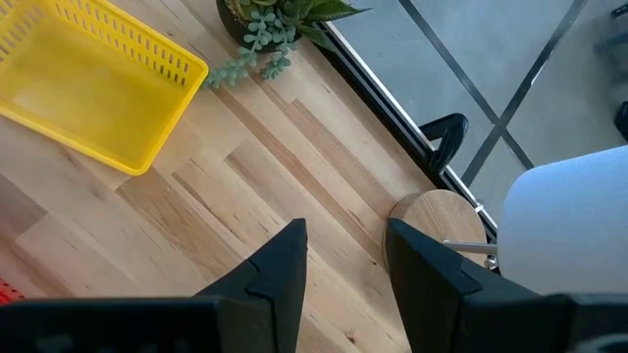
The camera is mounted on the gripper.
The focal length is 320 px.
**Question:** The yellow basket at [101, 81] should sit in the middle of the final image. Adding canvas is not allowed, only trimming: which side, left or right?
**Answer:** Right.

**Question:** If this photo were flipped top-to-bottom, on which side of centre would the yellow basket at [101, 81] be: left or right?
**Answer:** Left.

